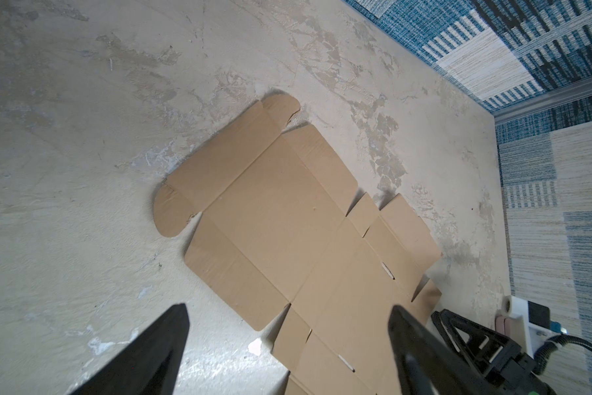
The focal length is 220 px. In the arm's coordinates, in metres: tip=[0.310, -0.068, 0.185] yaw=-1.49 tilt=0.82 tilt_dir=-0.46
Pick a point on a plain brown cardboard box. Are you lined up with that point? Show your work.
Plain brown cardboard box: at (278, 249)
Where the gripper would land if lowered straight down: (214, 271)
Gap right in the image ~ 0.075 m
Gap up in the image ~ 0.022 m
Image right, in the arm's axes = (cos(yaw), sin(yaw)) = (cos(-1.49), sin(-1.49)) = (0.081, -0.997)
Image up, in the arm's axes = (-sin(yaw), cos(yaw)) = (0.997, 0.081)
Move = gap right * image right + gap up * image up = 0.075 * (0.081, -0.997) + 0.022 * (0.997, 0.081) = (0.028, -0.073) m
Target = tip + move = (0.310, -0.068) + (0.028, -0.073) = (0.338, -0.141) m
Distance to move = sqrt(0.028**2 + (-0.073)**2) = 0.078 m
Lined up (within 0.02 m)? 0.078 >= 0.02, so no
